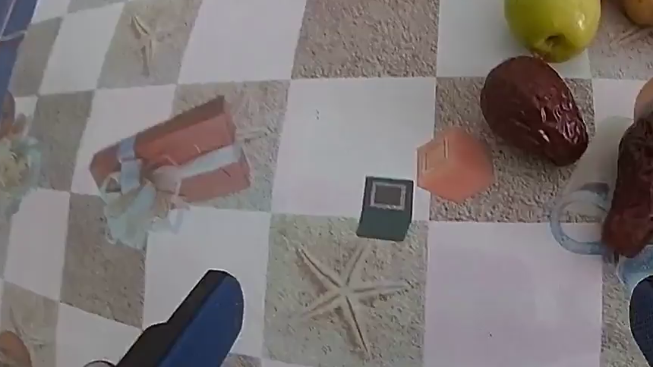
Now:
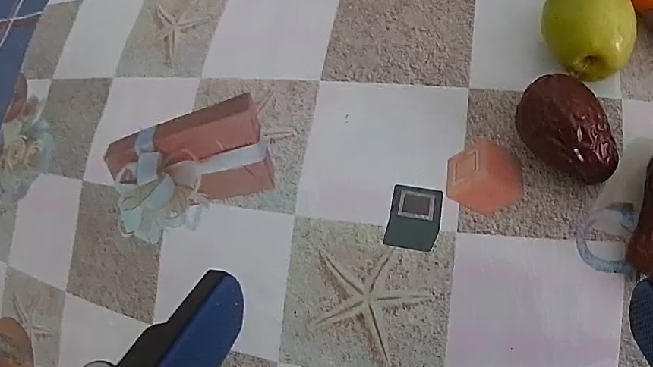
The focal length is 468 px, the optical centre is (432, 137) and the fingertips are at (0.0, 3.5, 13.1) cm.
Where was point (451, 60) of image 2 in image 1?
[417, 50]
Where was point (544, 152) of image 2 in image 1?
[510, 135]
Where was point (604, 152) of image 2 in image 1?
[571, 132]
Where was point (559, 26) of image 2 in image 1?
[520, 9]
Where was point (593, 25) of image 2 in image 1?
[553, 5]
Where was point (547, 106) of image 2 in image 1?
[509, 89]
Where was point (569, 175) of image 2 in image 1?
[539, 157]
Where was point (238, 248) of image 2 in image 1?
[218, 248]
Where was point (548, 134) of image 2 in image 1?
[512, 117]
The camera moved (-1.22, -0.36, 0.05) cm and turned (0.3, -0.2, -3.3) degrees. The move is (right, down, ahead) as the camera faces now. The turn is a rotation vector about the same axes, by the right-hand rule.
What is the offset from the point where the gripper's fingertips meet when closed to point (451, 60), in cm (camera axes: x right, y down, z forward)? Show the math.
Same point in image 1: (417, 50)
Lens distortion: small
Without the rotation = (417, 50) rotated by (-0.3, 0.2, 3.3) degrees = (424, 52)
Parallax in x = 424 - 451 = -27 px
Pixels from centre = 424 - 432 = -8 px
Depth = (focal length × move right - pixels from centre × move ahead) / parallax = (468 × (-1.22) - (-8) × 0.05) / (-27) = (-570.96 - (-0.4)) / (-27) = -570.56 / (-27) = 21.1 cm
Right of the camera = (x - centre x) × depth / focal length = (451 - 432) × 21.1 / 468 = 0.9 cm
Down from the camera = (y - centre y) × depth / focal length = (60 - 137) × 21.1 / 468 = -3.5 cm
From the fingertips = (right, down, depth) - fingertips = (0.9, -3.5, 21.1) - (0.0, 3.5, 13.1) = (0.9, -7.0, 8.0) cm
Would the fingertips close on that exact spot? no
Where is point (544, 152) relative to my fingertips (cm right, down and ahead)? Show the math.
Same point in image 1: (510, 135)
Lens distortion: small
Without the rotation = (510, 135) rotated by (-0.3, 0.2, 3.3) degrees = (512, 142)
Parallax in x = 512 - 544 = -32 px
Pixels from centre = 512 - 432 = 80 px
Depth = (focal length × move right - pixels from centre × move ahead) / parallax = (468 × (-1.22) - 80 × 0.05) / (-32) = (-570.96 - 4) / (-32) = -574.96 / (-32) = 18.0 cm
Right of the camera = (x - centre x) × depth / focal length = (544 - 432) × 18.0 / 468 = 4.3 cm
Down from the camera = (y - centre y) × depth / focal length = (152 - 137) × 18.0 / 468 = 0.6 cm
From the fingertips = (right, down, depth) - fingertips = (4.3, 0.6, 18.0) - (0.0, 3.5, 13.1) = (4.3, -2.9, 4.9) cm
Would the fingertips close on that exact spot? no
